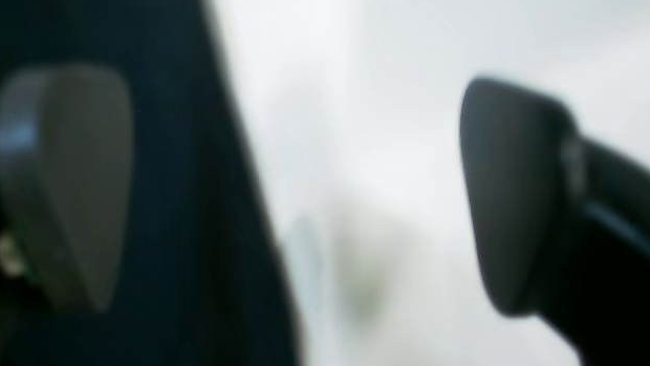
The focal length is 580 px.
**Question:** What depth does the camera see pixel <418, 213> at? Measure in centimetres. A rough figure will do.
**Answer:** roughly 19 cm

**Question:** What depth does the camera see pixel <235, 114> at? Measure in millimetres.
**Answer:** roughly 178 mm

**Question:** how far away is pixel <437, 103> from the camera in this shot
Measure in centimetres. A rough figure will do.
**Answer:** roughly 19 cm

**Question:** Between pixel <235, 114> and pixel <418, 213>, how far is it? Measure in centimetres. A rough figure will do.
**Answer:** roughly 7 cm

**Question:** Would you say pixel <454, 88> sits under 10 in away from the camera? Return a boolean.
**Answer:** true

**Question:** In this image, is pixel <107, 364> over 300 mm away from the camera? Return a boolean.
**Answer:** false

